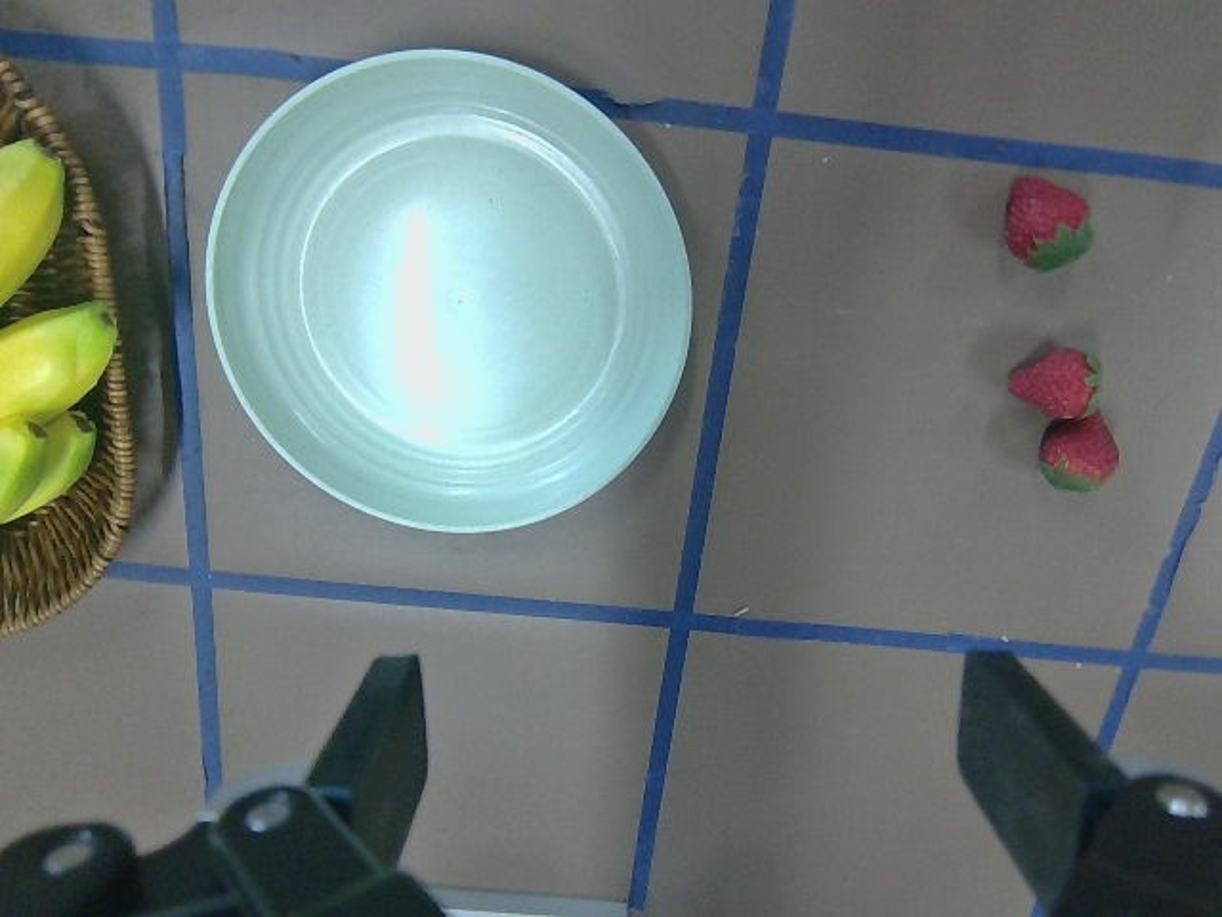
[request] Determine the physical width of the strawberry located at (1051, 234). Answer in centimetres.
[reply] 3.5 centimetres
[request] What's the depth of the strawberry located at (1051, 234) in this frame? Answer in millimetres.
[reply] 358 millimetres
